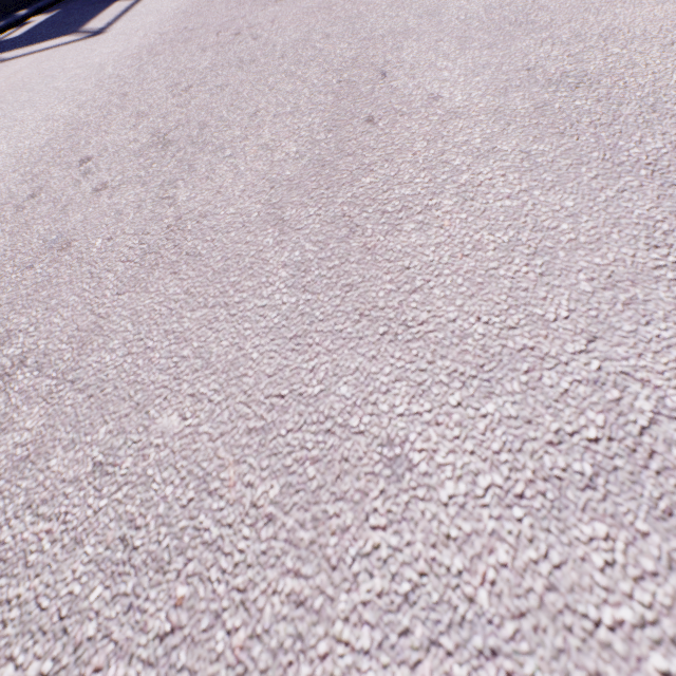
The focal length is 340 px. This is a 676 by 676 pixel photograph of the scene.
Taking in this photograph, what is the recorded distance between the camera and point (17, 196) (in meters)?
1.22

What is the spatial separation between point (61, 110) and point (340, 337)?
213 cm

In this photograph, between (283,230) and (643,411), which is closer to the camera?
(643,411)

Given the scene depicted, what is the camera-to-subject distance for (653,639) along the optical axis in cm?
34

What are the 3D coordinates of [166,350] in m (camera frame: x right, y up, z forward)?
(-0.34, -0.02, 0.67)

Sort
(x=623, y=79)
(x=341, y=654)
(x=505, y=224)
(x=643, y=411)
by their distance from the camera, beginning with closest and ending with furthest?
1. (x=341, y=654)
2. (x=643, y=411)
3. (x=505, y=224)
4. (x=623, y=79)

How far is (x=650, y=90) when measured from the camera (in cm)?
87

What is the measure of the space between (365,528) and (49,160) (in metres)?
1.80

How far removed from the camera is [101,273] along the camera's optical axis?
0.86 m

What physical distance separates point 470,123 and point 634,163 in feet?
1.34

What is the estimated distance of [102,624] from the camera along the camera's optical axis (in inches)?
16.9

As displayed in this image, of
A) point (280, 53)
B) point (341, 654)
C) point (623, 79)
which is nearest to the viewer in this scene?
point (341, 654)

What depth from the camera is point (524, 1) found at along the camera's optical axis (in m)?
1.39

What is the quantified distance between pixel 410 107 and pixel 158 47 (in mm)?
2008

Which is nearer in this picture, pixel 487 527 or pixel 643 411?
pixel 487 527

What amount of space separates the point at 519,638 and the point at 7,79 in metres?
3.84

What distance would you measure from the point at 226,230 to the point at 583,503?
877 millimetres

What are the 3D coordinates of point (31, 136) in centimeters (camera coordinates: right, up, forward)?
(-142, 93, 157)

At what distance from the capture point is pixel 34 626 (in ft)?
1.45

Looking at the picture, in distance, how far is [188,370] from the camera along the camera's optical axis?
633mm

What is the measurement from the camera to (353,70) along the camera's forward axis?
1.31 metres

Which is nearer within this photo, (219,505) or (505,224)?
(219,505)

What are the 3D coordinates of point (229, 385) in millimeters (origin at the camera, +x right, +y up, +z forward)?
(-191, -83, 598)
